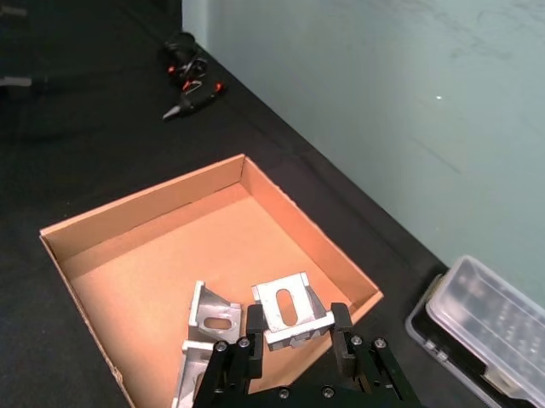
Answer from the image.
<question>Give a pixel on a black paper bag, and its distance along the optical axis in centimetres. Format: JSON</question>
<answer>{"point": null, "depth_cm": null}</answer>
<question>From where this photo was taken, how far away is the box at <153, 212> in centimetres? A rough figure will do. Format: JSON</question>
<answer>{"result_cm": 32}</answer>
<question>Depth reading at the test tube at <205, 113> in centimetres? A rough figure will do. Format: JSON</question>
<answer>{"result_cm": null}</answer>
